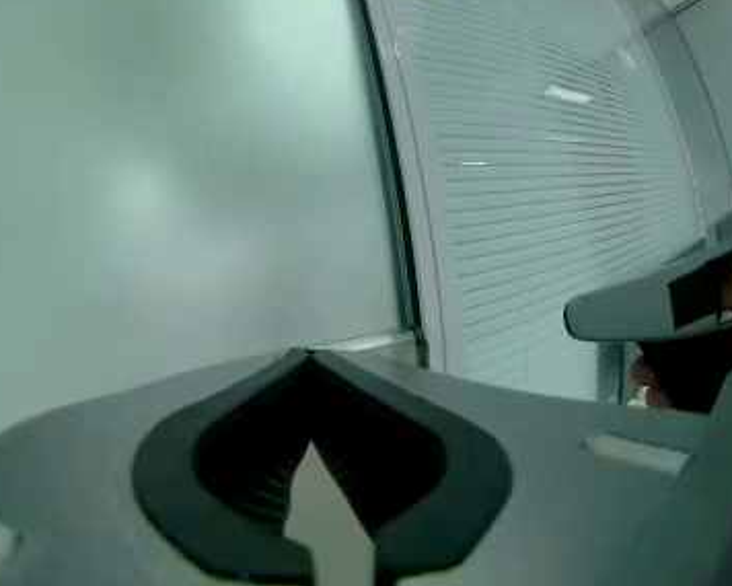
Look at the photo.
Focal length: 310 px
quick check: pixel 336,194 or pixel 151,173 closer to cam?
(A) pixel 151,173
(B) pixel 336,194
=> A
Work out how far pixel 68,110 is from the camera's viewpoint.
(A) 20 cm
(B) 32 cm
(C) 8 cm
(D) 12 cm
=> A
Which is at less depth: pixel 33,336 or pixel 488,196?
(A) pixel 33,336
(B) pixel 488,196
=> A
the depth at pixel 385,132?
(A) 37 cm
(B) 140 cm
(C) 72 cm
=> A
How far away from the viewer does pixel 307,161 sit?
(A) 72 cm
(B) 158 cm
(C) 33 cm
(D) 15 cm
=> C
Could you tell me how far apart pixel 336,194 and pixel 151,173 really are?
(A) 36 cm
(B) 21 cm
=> B
